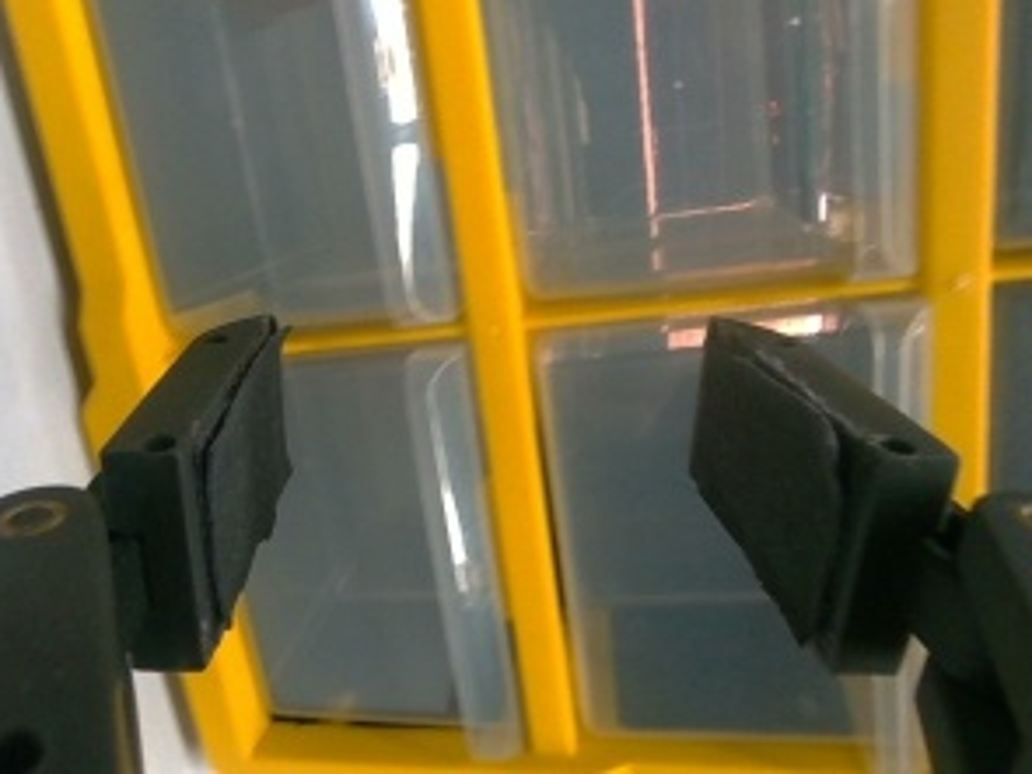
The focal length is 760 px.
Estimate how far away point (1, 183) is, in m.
0.184
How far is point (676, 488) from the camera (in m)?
0.183
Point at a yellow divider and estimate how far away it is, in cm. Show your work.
Location: (512, 460)
Edges: (475, 349), (531, 340)
Size in the image = √((531 - 475)² + (349 - 340)²) = 57 px
Actual size ≈ 1.3 cm
Distance from the camera = focal length · actual size / size in the image = 760 · 1.3 / 57 = 17.3 cm
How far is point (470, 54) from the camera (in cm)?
16.0
